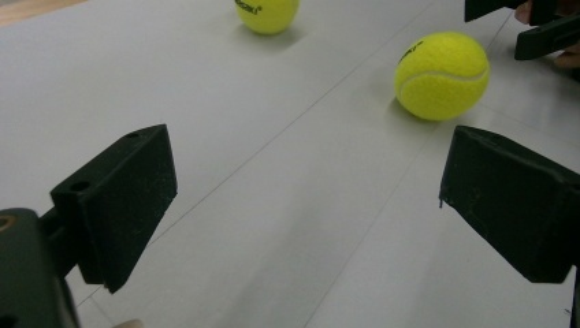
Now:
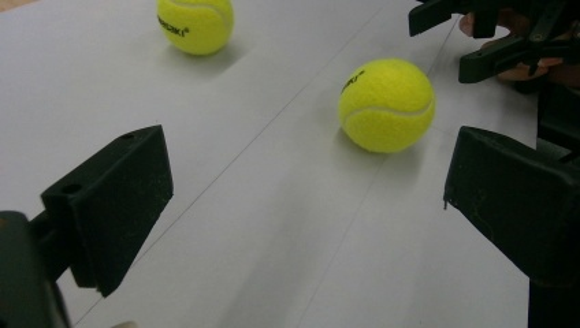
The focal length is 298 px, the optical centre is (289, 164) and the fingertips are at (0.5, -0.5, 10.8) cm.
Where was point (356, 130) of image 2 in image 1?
[411, 95]
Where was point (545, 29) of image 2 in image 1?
out of view
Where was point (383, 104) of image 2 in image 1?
[440, 68]
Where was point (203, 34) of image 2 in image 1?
[272, 13]
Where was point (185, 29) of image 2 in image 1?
[258, 7]
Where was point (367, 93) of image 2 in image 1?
[425, 59]
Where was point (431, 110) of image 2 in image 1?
[485, 78]
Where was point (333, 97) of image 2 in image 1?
[385, 74]
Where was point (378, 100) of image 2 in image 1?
[435, 65]
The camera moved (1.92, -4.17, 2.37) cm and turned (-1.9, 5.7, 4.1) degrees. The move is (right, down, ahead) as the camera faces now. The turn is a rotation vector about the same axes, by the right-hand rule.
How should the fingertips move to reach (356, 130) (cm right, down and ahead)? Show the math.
In image 1: (411, 95)
Lens distortion: small
With the camera's turn undone = (411, 95) rotated by (1.9, -5.7, -4.1) degrees = (373, 80)
Parallax in y = 80 − 130 = -50 px
Pixels from centre = 80 − 164 = -84 px
Depth = (focal length × move down − pixels from centre × move ahead) ÷ parallax = (298 × (-4.17) − (-84) × 2.37) ÷ (-50) = (-1242.66 − (-199.08)) ÷ (-50) = -1043.58 ÷ (-50) = 20.9 cm
Right of the camera = (x − centre x) × depth ÷ focal length = (356 − 289) × 20.9 ÷ 298 = 4.7 cm
Down from the camera = (y − centre y) × depth ÷ focal length = (130 − 164) × 20.9 ÷ 298 = -2.4 cm
From the fingertips = (right, down, depth) − fingertips = (4.7, -2.4, 20.9) − (0.5, -0.5, 10.8) = (4.2, -1.9, 10.1) cm
Is that point where the fingertips would close? no
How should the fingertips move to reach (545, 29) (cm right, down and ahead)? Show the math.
In image 1: out of view, so can't triangulate
Depth by eye ≈ 20.8 cm
Right of the camera ≈ 18.0 cm
Down from the camera ≈ -9.5 cm
From the fingertips = (right, down, depth) − fingertips = (18.0, -9.5, 20.8) − (0.5, -0.5, 10.8) = (17.5, -9.0, 10.0) cm
Is that point where the fingertips would close? no
